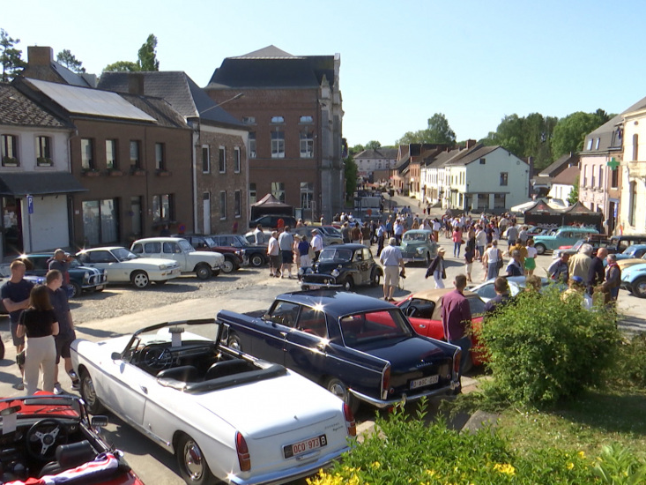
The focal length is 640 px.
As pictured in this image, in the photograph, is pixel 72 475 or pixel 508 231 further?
pixel 508 231

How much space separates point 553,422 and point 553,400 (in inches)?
14.9

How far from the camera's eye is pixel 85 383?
8403 mm

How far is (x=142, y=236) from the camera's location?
1263 inches

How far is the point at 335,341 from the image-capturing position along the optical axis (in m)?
8.48

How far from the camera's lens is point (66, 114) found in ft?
89.3

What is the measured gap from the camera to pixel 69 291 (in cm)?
1314

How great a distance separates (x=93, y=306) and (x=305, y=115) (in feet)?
143

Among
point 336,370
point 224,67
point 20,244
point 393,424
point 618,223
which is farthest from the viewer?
point 224,67

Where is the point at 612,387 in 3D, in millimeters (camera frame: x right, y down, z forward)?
(3741, 1870, 8136)

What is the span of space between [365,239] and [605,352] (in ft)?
97.2

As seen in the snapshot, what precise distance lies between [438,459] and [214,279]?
63.8 ft

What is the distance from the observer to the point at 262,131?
5863cm

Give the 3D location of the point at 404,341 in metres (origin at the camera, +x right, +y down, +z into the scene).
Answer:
(1.13, 1.37, 8.74)

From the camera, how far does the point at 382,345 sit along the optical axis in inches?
338

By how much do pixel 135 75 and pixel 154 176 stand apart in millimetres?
8353

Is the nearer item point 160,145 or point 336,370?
point 336,370

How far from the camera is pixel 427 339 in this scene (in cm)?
900

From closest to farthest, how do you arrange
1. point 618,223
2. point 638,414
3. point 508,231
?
1. point 638,414
2. point 508,231
3. point 618,223

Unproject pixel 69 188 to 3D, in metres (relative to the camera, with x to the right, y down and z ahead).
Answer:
(-10.50, -2.24, 26.45)

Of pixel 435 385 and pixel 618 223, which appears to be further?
pixel 618 223

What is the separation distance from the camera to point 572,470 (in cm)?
383

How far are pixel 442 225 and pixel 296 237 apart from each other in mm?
29876
